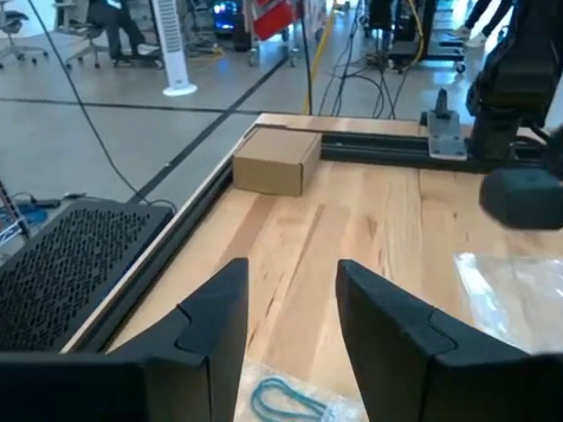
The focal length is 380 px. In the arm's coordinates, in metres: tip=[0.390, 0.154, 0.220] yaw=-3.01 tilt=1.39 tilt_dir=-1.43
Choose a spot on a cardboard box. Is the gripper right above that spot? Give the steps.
Cardboard box: pixel (276, 160)
Where the gripper would land: below the image
Offset right in the image ≈ 0.001 m
Offset up in the image ≈ 0.405 m
Image right, in the arm's axes = (cos(yaw), sin(yaw)) = (cos(-3.01), sin(-3.01)) = (-0.991, -0.131)
Image up, in the arm's axes = (-sin(yaw), cos(yaw)) = (0.131, -0.991)
Move = offset right · image right + offset up · image up = 0.001 · (-0.991, -0.131) + 0.405 · (0.131, -0.991) = (0.052, -0.401) m
Target = tip + move = (0.390, 0.154) + (0.052, -0.401) = (0.442, -0.247) m
Length of the move = √(0.052² + (-0.401)²) = 0.404 m
Lined up (within 0.02 m)? 0.404 ≥ 0.02, so no
